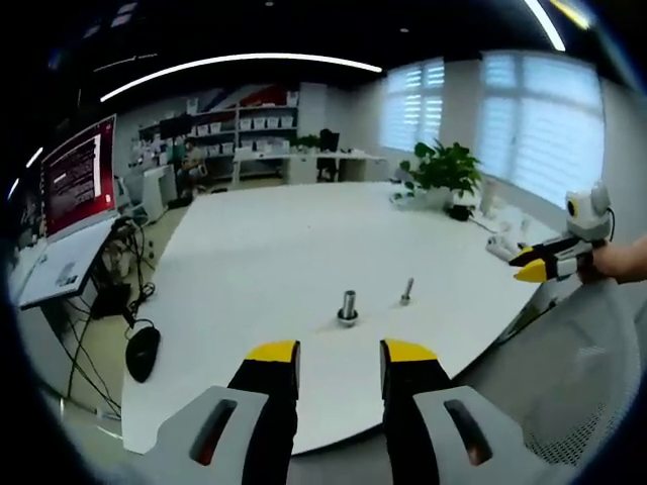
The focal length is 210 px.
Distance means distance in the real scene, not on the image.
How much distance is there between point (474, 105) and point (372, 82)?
9.285 ft

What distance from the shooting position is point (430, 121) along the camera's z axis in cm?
265.2

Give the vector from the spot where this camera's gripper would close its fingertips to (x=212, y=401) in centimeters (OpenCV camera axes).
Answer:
(-3.9, 0.2, -7.6)

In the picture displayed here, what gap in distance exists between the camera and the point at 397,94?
3.124m

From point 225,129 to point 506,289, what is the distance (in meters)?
5.609

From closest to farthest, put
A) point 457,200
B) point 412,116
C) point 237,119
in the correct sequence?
point 457,200 < point 412,116 < point 237,119

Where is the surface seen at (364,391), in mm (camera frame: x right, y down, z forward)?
(40, 206, 251)

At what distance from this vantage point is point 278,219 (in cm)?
75.1

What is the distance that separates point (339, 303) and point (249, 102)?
218.27 inches

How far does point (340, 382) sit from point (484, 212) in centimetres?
122.5

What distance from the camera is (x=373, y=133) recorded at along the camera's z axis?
4045 mm

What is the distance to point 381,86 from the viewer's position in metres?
3.453

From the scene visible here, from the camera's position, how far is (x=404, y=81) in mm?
2877

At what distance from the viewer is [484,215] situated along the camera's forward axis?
102.3cm

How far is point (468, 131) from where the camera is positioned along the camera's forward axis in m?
2.073

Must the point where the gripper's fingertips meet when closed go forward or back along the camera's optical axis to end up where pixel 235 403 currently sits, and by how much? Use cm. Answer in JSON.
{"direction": "back", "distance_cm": 7.2}

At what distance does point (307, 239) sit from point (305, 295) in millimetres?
239

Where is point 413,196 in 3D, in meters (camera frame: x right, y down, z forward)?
(0.352, -0.225, 0.911)

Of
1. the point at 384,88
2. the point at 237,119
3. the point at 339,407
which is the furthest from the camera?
the point at 237,119

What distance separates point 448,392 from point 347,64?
17.121ft

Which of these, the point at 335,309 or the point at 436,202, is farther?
the point at 436,202

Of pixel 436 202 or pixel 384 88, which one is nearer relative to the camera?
pixel 436 202

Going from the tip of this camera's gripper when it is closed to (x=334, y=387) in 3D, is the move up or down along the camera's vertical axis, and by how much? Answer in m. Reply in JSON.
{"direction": "down", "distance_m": 0.150}

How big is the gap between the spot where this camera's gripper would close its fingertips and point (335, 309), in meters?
0.280

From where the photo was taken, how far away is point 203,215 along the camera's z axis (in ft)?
2.491

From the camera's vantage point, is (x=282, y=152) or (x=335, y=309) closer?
(x=335, y=309)

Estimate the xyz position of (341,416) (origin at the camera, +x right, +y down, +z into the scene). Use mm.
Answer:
(6, 224, 215)
